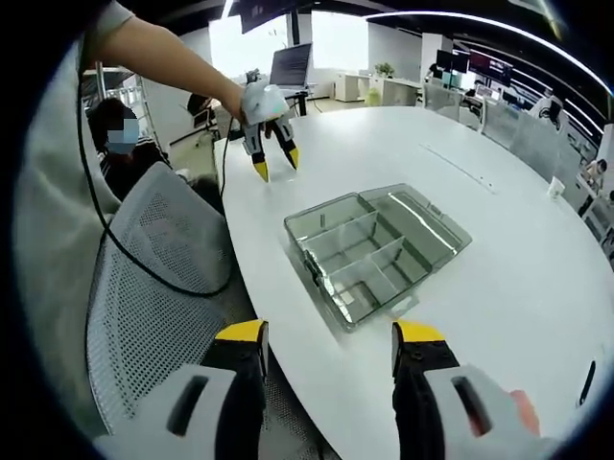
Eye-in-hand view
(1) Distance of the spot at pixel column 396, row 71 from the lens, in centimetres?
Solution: 380.5 cm, roughly.
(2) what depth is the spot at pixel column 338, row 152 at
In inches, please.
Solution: Roughly 19.5 in.
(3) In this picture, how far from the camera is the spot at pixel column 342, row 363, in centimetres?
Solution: 18.1 cm from the camera.
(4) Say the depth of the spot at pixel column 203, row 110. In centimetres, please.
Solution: Its depth is about 245.3 cm.
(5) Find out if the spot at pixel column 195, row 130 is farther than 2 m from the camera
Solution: Yes
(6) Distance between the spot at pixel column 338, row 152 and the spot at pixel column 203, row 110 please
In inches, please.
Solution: Somewhere around 130.7 in.
